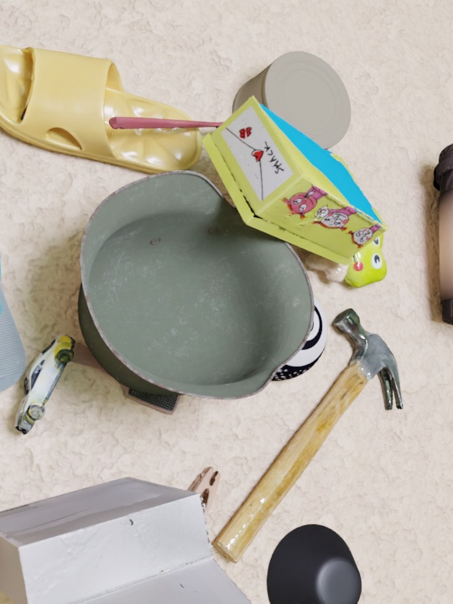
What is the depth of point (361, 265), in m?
0.940
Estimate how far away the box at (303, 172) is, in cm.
84.4
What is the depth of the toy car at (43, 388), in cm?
75.8
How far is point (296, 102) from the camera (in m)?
0.907
